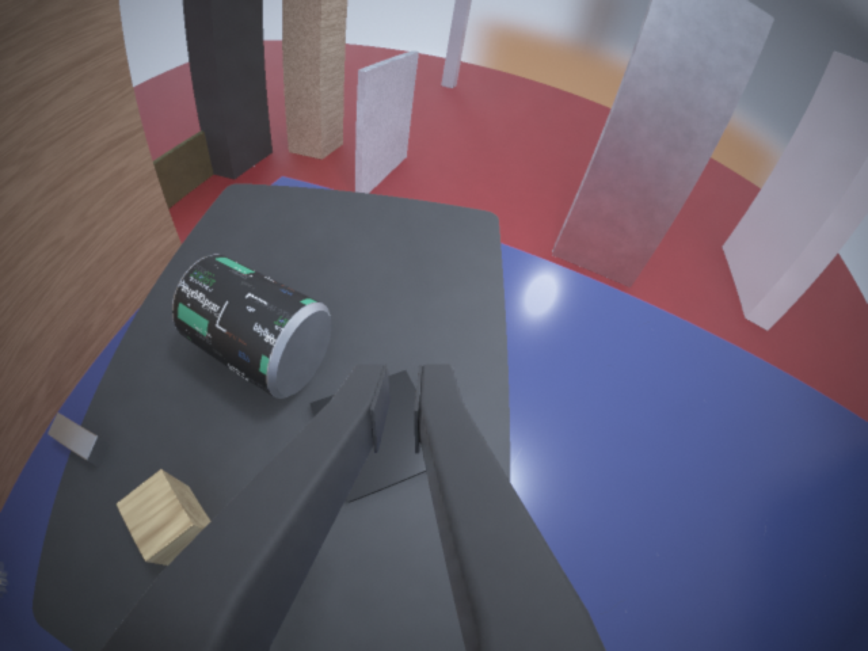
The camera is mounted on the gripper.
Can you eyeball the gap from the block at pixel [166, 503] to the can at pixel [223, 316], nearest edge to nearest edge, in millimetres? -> 86 mm.
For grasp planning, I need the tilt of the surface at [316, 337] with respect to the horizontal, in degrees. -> 90°.
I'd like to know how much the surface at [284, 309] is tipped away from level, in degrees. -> 6°.
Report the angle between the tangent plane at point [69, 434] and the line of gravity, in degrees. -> 90°.
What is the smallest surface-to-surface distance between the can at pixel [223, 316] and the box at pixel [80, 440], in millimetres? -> 110 mm.
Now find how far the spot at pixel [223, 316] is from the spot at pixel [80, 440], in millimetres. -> 166 mm.
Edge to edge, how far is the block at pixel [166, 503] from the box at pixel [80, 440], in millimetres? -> 64 mm.
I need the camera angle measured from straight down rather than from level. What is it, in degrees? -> 38°.
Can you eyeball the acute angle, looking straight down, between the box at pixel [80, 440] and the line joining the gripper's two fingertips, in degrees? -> 8°.
